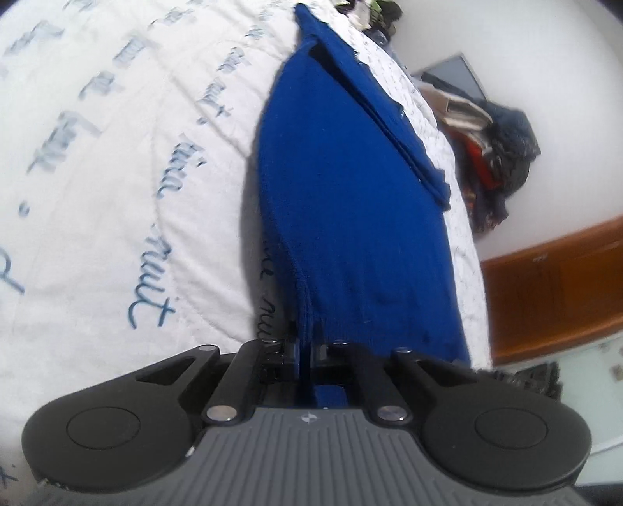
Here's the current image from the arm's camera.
**Question:** does the spot at <493, 259> sit further than 100 cm away from the lens
**Answer:** yep

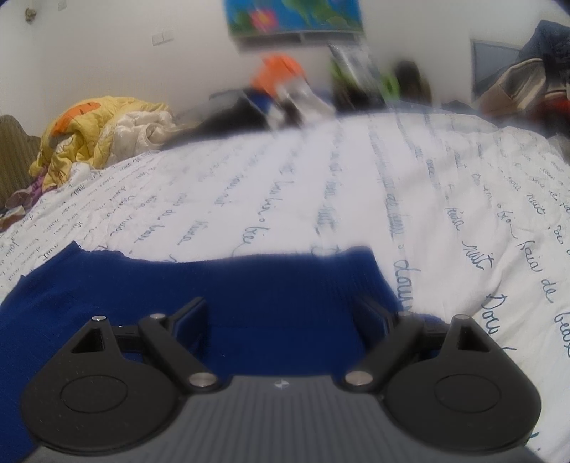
**Question:** does the spot at <279, 92> sit further than 100 cm away from the lens
**Answer:** nope

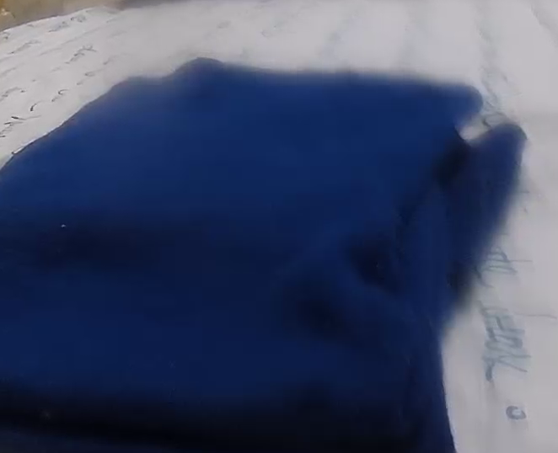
**Question:** does the spot at <40, 235> sit further than 30 cm away from the lens
**Answer:** nope

